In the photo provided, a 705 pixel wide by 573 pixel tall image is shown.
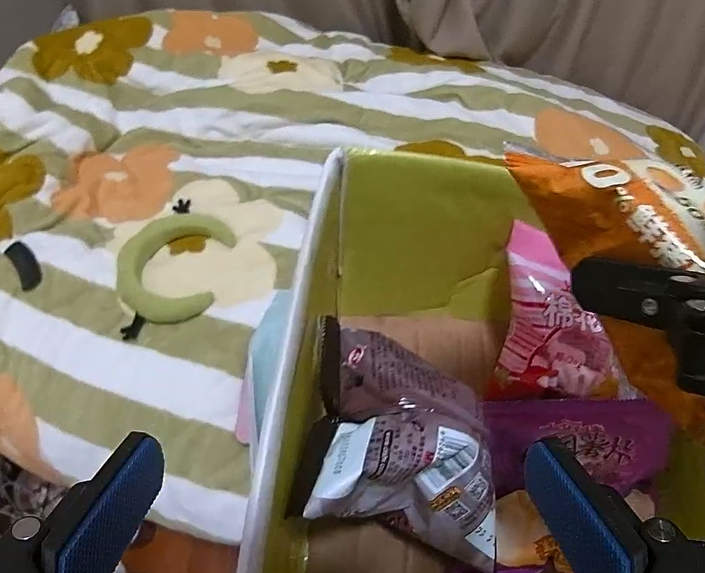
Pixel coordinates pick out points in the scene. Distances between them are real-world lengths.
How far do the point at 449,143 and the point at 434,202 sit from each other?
57.8 cm

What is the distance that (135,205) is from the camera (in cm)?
67.5

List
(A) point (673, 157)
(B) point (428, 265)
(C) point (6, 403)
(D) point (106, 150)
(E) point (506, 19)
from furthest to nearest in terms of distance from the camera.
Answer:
(E) point (506, 19) > (A) point (673, 157) > (D) point (106, 150) > (C) point (6, 403) > (B) point (428, 265)

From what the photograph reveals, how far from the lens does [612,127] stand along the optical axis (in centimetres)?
88.7

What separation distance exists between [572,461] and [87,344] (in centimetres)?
60.8

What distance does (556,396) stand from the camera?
0.260 metres

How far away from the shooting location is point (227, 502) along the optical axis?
0.449m

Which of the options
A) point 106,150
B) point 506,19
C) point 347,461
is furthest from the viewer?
point 506,19

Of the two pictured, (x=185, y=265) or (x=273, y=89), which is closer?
(x=185, y=265)

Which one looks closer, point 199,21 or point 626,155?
point 626,155

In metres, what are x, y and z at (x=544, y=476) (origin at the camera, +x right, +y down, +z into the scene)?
(0.050, 0.048, 0.096)

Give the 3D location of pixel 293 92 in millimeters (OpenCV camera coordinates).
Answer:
(-117, -395, 809)

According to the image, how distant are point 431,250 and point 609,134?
85.1cm

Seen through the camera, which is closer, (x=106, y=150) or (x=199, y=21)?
(x=106, y=150)

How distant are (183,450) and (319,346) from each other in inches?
13.97

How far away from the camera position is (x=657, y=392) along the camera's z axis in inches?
4.73

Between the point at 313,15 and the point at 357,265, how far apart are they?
46.71 inches

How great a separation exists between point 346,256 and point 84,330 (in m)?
0.461

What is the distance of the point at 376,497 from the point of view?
0.586 ft

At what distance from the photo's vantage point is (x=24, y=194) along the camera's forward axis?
0.621 m

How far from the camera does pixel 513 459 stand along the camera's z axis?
222 millimetres

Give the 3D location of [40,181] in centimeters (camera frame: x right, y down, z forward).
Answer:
(-58.2, -20.9, 64.0)

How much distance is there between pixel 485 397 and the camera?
0.291m
